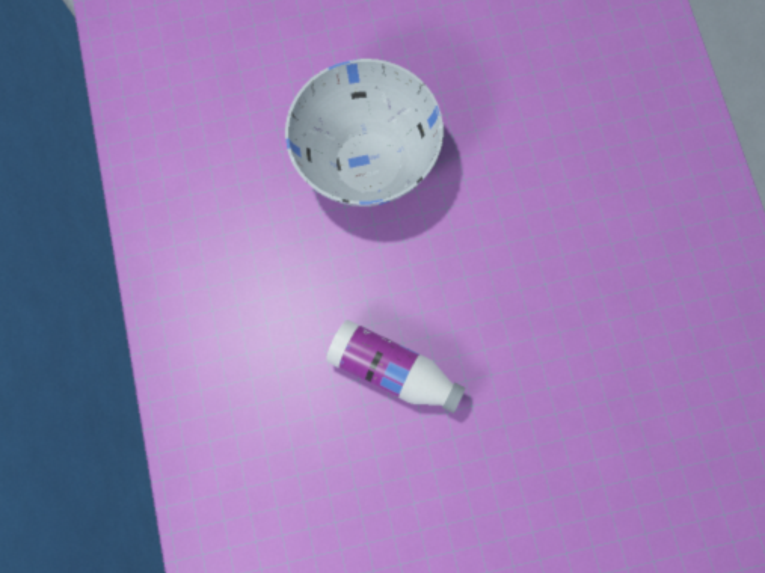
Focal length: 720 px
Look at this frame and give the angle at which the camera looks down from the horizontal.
Around 74°.
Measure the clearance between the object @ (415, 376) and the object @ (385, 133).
Around 12.0 centimetres.
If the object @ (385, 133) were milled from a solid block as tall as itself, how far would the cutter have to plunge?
Around 7.7 centimetres.
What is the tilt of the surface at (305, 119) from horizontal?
Around 65°.
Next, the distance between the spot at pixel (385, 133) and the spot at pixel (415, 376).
Around 29.6 centimetres.
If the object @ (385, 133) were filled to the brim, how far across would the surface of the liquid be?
Around 16.0 centimetres.
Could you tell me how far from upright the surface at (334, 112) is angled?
Around 33°.
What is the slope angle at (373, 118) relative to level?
Around 52°.
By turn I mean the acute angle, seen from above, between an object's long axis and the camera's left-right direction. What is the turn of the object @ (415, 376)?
Around 27°.
